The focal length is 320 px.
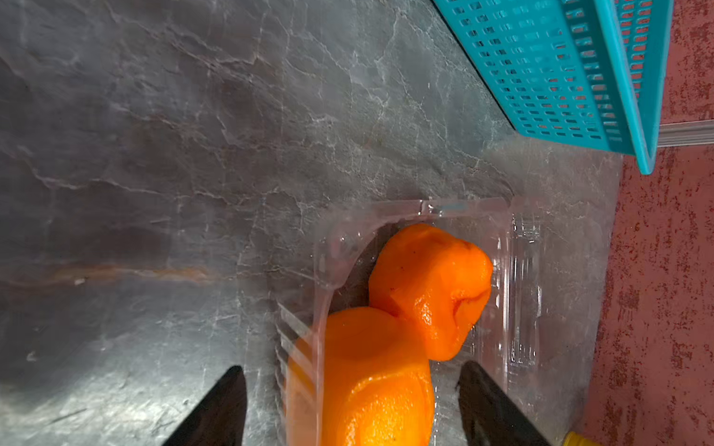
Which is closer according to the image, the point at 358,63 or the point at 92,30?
the point at 92,30

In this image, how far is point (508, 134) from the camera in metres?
0.322

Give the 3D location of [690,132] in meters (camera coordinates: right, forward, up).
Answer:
(0.685, 0.645, 0.176)

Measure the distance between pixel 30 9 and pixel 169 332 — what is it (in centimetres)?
11.7

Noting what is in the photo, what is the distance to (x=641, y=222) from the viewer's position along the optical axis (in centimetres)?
67.1

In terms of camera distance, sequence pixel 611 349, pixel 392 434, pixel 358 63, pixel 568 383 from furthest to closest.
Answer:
1. pixel 611 349
2. pixel 568 383
3. pixel 358 63
4. pixel 392 434

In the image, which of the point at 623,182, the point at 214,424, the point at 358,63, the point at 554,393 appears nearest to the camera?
the point at 214,424

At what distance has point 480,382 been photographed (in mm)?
86

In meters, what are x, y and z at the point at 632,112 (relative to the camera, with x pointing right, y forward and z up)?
(0.183, 0.208, 0.070)

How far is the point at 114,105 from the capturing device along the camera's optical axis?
114 mm

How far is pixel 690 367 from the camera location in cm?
55.6

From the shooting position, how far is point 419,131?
0.755 feet

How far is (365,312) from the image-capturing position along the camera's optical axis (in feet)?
0.546

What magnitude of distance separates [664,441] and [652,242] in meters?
0.327

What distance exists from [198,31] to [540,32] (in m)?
0.202

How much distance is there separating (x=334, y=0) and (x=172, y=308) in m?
0.169

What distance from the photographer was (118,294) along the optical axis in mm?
121

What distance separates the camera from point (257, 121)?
0.150 metres

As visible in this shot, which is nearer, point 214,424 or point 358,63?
point 214,424

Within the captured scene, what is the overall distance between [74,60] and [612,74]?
0.280 meters

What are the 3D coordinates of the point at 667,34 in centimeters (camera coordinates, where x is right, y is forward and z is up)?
(30.5, 30.1, 17.4)

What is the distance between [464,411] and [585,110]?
0.248 m

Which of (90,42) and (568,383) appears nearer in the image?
(90,42)
